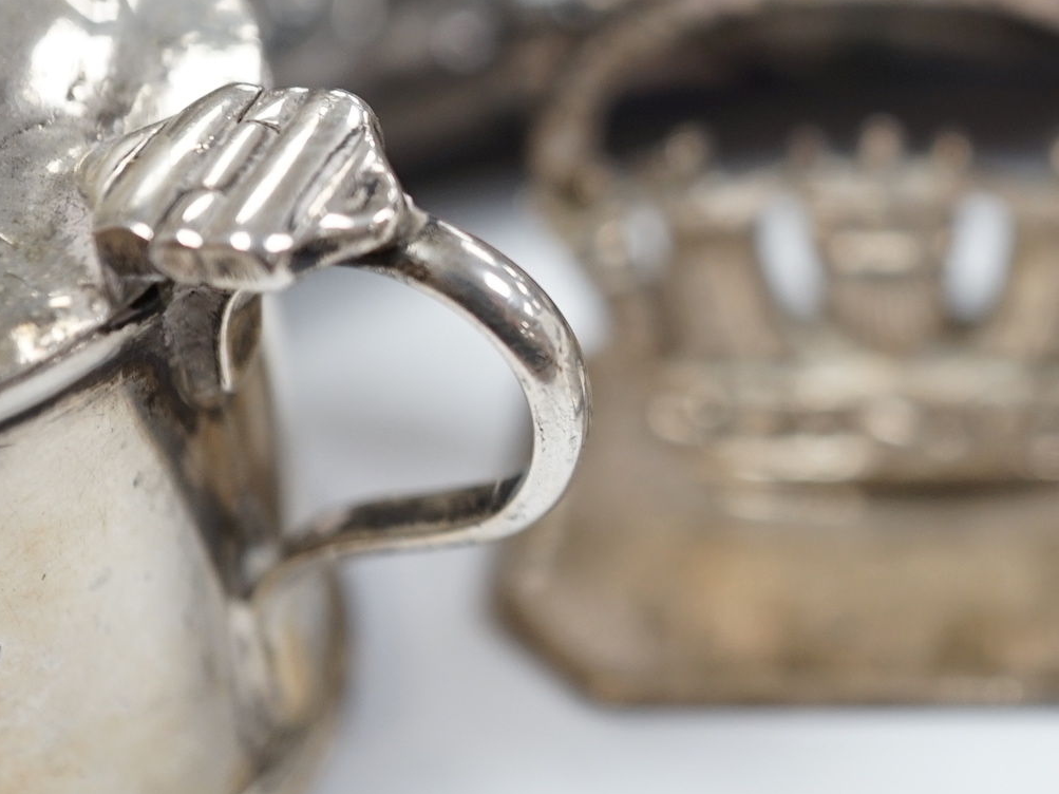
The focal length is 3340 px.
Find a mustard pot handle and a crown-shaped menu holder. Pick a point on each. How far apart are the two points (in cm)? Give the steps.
Mustard pot handle: at (309, 218), depth ≈ 13.1 cm
Crown-shaped menu holder: at (891, 386), depth ≈ 17.1 cm
Difference across the image ≈ 2.4 cm
Depth difference = 17.1 - 13.1 = 4.0 cm
Total distance = √(difference across the image² + depth difference²) = √(2.4² + 4.0²) = 4.7 cm
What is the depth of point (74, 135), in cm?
13.7
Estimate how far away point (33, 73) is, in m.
0.138
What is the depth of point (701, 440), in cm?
16.9
